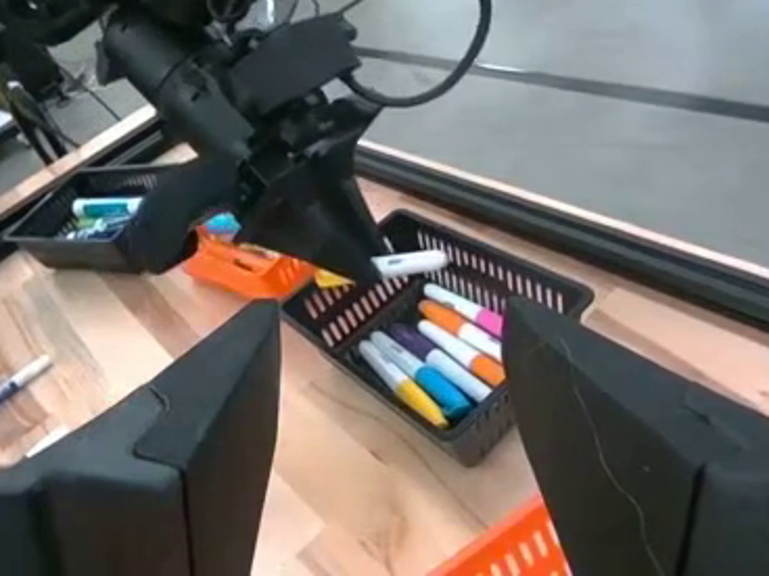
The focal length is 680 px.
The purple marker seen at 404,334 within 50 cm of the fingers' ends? Yes.
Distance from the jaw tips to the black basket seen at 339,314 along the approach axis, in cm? 29.0 cm.
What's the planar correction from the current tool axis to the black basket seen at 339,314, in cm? Left: 0.3 cm, down: 16.5 cm.
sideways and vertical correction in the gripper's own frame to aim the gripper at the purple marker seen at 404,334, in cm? Right: 3.8 cm, down: 17.0 cm.
